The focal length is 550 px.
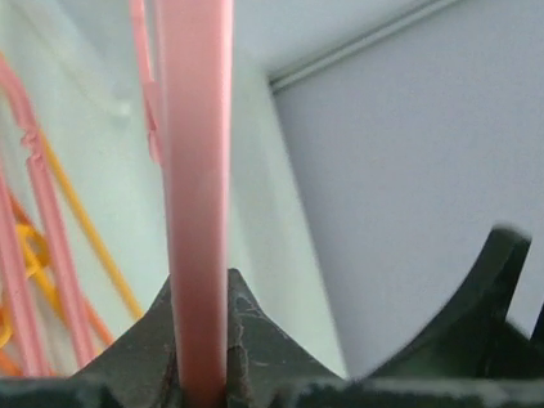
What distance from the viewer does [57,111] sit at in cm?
46.3

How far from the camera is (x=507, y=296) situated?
302mm

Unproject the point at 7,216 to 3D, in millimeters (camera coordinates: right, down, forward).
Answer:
(-169, 8, 337)

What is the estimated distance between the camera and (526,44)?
87.1cm

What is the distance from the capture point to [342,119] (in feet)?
3.214

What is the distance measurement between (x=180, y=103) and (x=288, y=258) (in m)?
0.743

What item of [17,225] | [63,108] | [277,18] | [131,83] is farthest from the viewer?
[277,18]

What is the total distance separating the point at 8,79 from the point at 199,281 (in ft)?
1.165

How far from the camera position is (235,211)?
0.702 metres

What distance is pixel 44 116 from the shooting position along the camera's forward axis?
44.6 cm

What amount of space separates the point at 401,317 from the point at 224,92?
86.1 centimetres

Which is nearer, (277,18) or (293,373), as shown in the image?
(293,373)

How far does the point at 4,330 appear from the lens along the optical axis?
12.46 inches

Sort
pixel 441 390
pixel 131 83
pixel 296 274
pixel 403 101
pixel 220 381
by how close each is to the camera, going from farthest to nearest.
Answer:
pixel 403 101
pixel 296 274
pixel 131 83
pixel 220 381
pixel 441 390

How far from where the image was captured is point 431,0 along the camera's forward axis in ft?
3.040

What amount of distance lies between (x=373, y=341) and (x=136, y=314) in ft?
1.710

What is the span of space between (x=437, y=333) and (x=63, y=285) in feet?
0.778

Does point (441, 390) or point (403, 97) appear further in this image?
point (403, 97)

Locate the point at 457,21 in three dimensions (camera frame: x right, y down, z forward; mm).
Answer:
(293, -292, 922)

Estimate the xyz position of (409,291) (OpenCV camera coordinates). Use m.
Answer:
(0.210, 0.136, 0.880)

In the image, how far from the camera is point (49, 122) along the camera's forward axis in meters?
0.450

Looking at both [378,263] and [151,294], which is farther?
[378,263]

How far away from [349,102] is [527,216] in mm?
339
